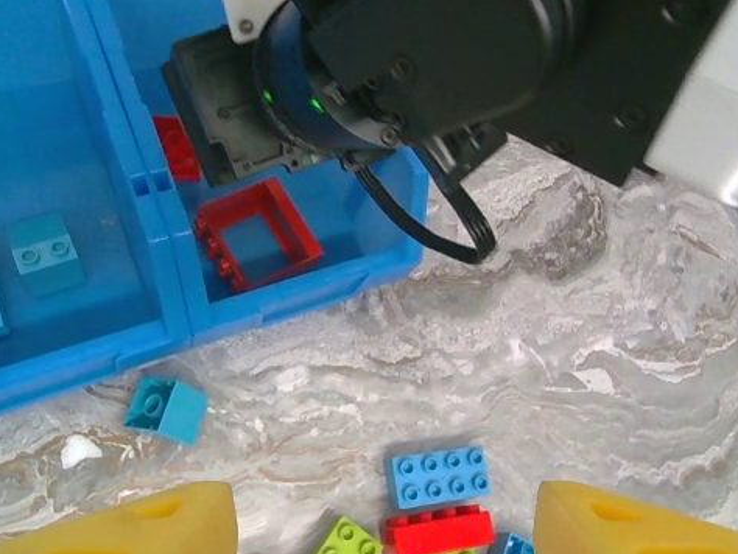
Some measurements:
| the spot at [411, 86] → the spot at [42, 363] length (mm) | 271 |
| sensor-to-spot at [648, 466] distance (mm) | 450 |
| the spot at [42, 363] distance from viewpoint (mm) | 316 |
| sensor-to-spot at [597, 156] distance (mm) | 129 |
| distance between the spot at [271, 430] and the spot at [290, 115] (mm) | 235 |
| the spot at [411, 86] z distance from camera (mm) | 131 |
